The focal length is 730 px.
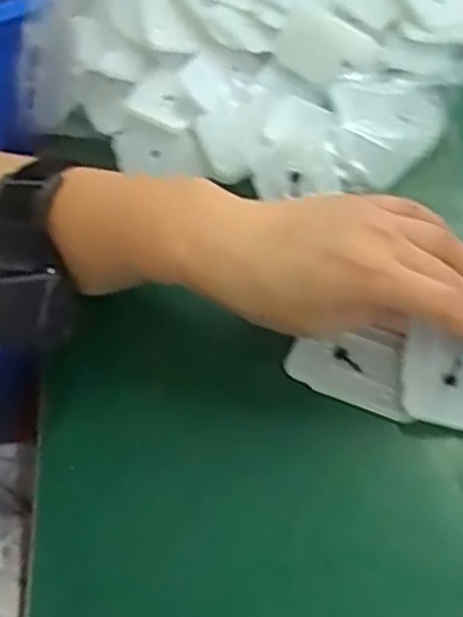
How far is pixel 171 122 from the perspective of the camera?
1.379 feet

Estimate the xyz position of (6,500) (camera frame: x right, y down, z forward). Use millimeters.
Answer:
(-130, 111, 433)

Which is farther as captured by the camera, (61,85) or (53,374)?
(61,85)

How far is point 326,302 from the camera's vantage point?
312mm

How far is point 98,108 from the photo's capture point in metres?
0.434

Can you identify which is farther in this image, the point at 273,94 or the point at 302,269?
the point at 273,94

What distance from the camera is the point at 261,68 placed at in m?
0.440

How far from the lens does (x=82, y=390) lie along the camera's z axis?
37.3 centimetres

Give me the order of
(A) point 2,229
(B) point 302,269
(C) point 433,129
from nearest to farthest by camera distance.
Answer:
(B) point 302,269
(A) point 2,229
(C) point 433,129

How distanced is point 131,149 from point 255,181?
0.261ft

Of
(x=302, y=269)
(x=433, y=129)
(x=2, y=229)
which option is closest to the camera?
(x=302, y=269)

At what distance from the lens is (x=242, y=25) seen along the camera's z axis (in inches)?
17.31

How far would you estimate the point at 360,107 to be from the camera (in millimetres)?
420

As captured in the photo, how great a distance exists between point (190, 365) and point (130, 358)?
0.100ft

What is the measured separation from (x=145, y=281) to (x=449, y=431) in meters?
0.161

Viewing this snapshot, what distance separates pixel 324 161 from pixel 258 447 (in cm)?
16.2

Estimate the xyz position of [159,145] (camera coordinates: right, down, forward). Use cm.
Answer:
(-4.2, -9.6, 42.5)

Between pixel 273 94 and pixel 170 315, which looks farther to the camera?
pixel 273 94

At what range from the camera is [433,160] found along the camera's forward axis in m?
0.423

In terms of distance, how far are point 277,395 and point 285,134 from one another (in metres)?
0.153

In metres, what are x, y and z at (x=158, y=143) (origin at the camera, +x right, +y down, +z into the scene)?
(-0.043, -0.097, 0.425)

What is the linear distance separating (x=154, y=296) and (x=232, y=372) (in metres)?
0.054

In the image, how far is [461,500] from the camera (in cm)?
32.9
